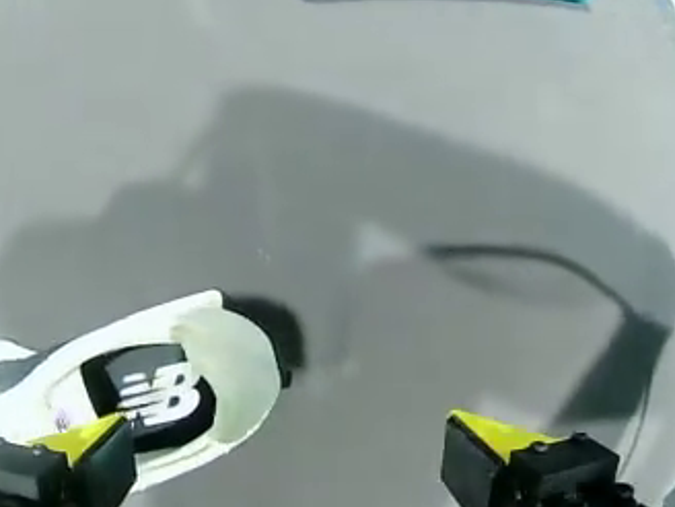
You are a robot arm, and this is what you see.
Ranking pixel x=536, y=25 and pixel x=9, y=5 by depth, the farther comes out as pixel x=536, y=25.
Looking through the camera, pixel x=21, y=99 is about 9.6 in away.
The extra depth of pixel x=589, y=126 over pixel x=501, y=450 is 11.5 in.
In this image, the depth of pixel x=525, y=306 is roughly 13.0 in.
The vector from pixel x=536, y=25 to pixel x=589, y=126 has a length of 4.6 in.
